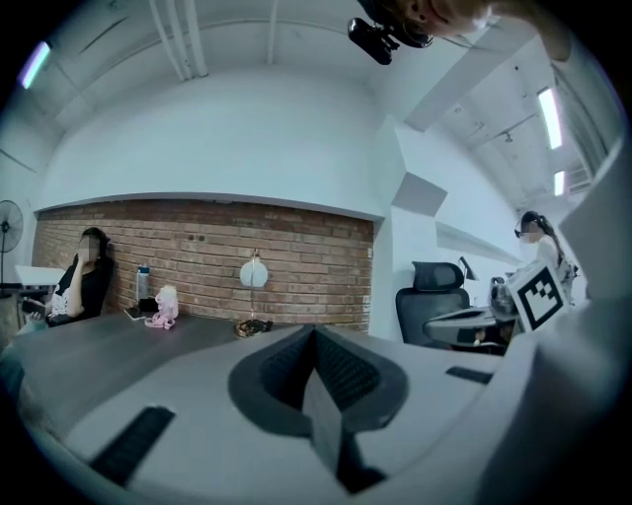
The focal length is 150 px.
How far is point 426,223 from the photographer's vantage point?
0.856 m

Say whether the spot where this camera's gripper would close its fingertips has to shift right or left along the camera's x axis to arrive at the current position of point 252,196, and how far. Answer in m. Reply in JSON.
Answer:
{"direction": "left", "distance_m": 0.334}

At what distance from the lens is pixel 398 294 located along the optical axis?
647mm

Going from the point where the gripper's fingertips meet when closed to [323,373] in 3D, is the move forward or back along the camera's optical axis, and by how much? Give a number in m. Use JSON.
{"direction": "back", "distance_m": 0.021}

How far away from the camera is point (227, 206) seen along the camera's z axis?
785mm

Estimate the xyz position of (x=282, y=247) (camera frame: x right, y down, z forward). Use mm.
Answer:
(-186, -29, 833)

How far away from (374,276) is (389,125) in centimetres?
102.5

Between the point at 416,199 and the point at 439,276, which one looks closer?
the point at 439,276

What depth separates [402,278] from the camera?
2.493ft

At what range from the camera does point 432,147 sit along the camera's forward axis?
31.03 inches

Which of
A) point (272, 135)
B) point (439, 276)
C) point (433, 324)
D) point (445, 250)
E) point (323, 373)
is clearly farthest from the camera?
point (445, 250)

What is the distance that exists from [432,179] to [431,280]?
1.985 ft

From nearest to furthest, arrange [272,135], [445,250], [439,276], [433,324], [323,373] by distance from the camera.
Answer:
[323,373], [433,324], [439,276], [272,135], [445,250]

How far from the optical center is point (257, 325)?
62.0cm

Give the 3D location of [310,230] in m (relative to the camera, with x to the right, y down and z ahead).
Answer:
(-0.030, -0.131, 0.881)

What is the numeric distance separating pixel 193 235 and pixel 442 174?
5.359ft

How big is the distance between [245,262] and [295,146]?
741 mm

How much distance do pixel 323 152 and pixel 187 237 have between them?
3.142 feet

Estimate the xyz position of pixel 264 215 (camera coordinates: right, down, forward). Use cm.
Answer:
(-30.0, -21.4, 82.9)

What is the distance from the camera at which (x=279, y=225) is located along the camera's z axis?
2.767ft

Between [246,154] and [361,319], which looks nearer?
[246,154]

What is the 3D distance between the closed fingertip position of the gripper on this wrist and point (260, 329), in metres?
0.628

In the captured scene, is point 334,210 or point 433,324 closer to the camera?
point 433,324

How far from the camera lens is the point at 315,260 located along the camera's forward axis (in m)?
0.866

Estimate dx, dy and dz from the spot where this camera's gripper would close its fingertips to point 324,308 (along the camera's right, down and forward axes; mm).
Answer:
(43, 277, 734)

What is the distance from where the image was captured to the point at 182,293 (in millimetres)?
666

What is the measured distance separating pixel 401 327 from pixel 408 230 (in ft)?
1.826
